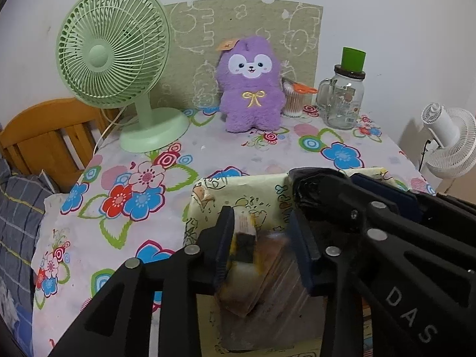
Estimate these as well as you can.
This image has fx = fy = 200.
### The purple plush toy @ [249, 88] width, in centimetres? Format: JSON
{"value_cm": 13.2}

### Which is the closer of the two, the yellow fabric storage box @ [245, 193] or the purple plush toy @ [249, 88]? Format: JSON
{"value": "yellow fabric storage box"}

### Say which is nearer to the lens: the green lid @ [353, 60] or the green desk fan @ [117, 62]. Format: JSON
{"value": "green desk fan"}

